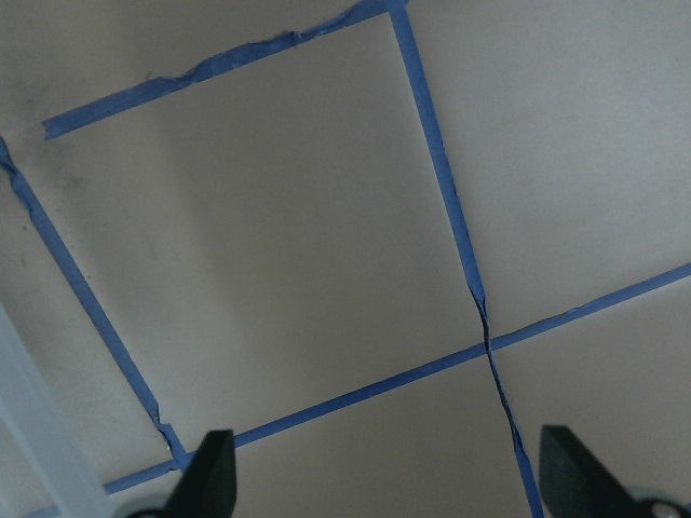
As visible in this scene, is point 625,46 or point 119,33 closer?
point 119,33

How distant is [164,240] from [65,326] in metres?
0.09

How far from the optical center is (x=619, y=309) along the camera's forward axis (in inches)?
14.43

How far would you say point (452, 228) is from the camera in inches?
12.98

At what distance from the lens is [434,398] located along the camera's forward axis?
37.2 cm

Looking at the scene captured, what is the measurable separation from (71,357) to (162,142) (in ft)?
0.51

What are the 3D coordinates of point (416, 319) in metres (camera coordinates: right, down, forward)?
(0.045, 0.045, 0.349)

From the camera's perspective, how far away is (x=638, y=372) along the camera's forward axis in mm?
388

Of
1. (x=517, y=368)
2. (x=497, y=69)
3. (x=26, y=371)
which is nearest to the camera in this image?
(x=497, y=69)

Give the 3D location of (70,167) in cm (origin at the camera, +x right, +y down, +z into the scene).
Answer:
(-16.3, -5.1, 28.9)

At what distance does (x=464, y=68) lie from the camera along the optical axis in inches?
11.71

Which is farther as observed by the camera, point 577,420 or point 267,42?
point 577,420

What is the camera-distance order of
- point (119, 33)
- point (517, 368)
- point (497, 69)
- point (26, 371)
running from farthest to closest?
1. point (517, 368)
2. point (26, 371)
3. point (497, 69)
4. point (119, 33)

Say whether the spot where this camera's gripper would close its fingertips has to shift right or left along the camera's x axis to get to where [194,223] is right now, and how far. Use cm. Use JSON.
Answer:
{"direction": "left", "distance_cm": 10.8}

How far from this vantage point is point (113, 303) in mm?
318

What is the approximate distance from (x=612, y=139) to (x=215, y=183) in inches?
10.02

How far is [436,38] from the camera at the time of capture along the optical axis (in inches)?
11.41

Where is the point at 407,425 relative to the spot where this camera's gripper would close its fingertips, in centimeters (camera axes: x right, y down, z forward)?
(3.1, 6.9, 21.8)

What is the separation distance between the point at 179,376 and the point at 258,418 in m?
0.06

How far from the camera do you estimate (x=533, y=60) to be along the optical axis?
0.987ft

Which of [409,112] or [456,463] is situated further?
[456,463]

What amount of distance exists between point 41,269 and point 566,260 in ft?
1.12

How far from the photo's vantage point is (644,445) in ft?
1.36

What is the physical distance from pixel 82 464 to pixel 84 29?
0.29m

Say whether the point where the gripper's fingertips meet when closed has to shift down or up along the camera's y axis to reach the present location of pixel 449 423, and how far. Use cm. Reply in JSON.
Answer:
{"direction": "down", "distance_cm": 6.9}

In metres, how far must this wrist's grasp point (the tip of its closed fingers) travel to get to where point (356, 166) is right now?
0.19

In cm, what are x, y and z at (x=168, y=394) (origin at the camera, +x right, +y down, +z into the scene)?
(-12.6, 9.6, 34.4)
